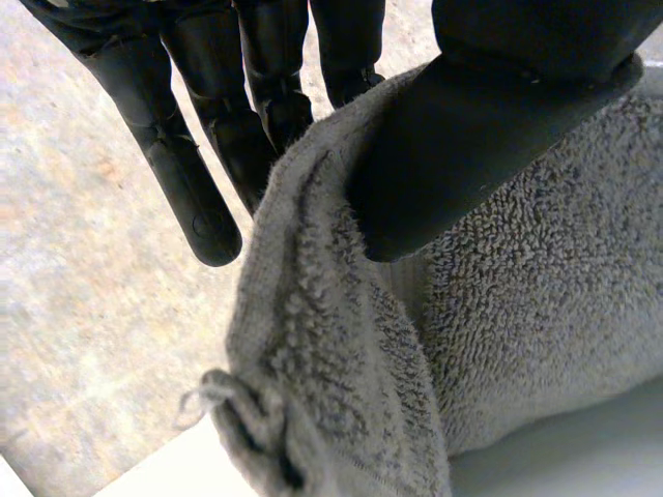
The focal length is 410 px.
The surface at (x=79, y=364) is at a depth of 59.7 cm.
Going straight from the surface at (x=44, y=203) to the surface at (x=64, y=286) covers 12.5 cm.
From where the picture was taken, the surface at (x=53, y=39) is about 59.7 cm away.
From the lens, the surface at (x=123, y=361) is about 61.4 cm away.
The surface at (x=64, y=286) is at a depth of 59.4 cm.
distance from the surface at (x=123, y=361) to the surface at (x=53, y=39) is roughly 49.2 cm
